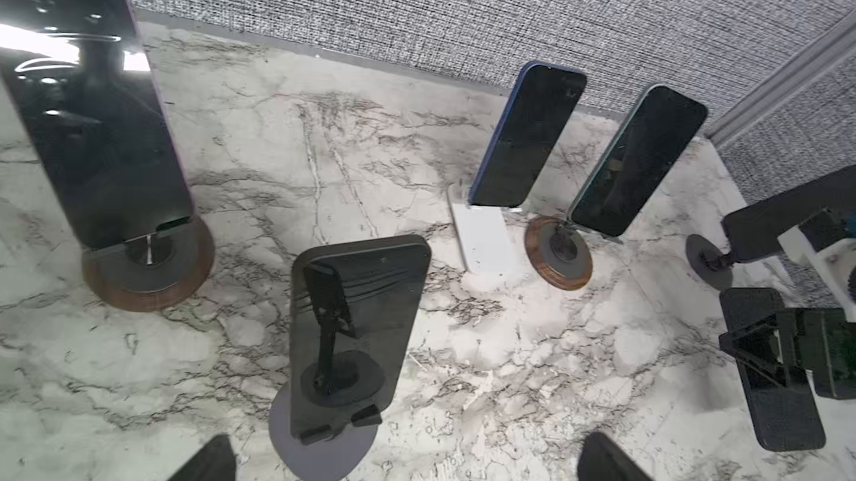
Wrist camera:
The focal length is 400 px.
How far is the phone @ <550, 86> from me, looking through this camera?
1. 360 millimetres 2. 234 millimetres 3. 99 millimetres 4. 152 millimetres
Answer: 1
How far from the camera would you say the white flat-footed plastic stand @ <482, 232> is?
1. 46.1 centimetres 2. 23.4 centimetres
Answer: 1
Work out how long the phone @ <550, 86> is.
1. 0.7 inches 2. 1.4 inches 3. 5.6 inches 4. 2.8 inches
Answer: 3
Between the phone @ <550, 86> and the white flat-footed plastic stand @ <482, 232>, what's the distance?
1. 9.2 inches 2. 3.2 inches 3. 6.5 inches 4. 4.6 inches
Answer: 3
